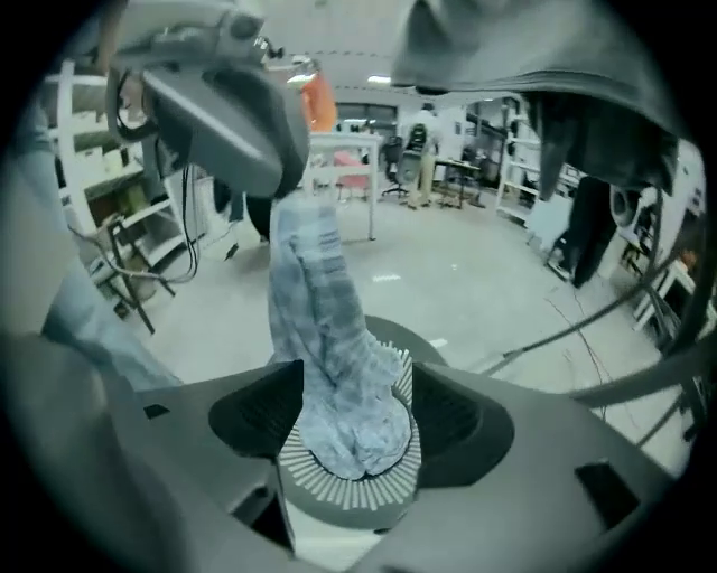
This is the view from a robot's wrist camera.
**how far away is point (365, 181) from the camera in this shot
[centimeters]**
Point (365, 181) sits about 264.4 cm away.

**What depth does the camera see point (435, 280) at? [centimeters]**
Approximately 95.8 cm.

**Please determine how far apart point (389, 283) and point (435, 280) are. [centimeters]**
My estimate is 28.6 cm.

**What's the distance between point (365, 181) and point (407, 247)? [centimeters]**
Around 199.4 cm.

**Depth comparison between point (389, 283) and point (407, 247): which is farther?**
The farther one is point (407, 247).

